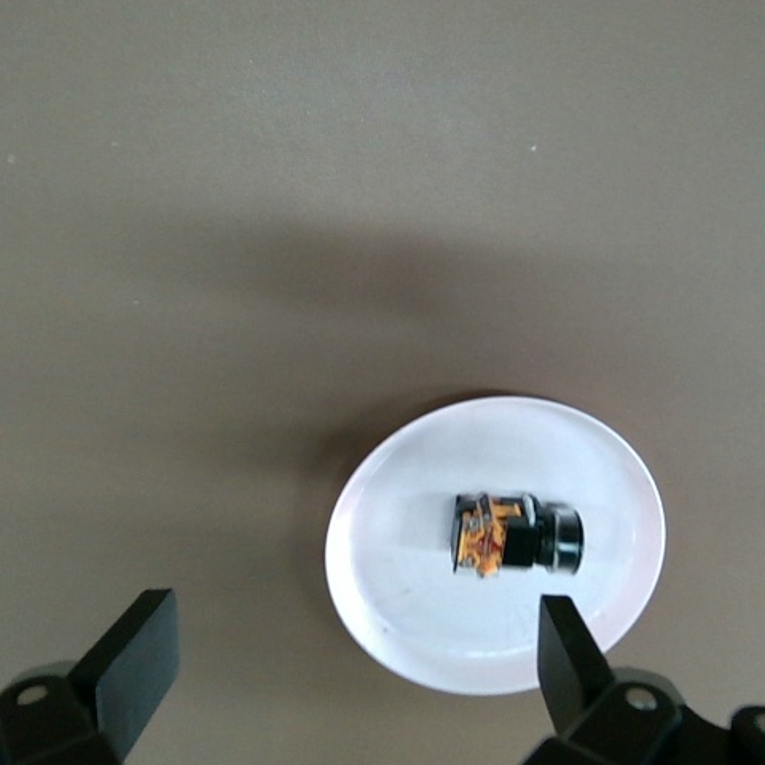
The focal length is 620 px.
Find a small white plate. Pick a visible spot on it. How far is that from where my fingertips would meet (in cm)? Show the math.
Where the fingertips would meet: pixel (363, 609), depth ≈ 16.4 cm
Small white plate: pixel (458, 633), depth ≈ 36.9 cm
Ahead = object depth - fingertip depth = 36.9 - 16.4 = 20.5 cm
Right of the fingertips ≈ 4.3 cm
Down from the fingertips ≈ 8.9 cm
Straight-line distance = √(ahead² + right² + down²) = √(20.5² + 4.3² + 8.9²) = 22.8 cm
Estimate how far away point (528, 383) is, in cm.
32.4
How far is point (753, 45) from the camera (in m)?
0.280
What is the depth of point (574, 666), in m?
0.117
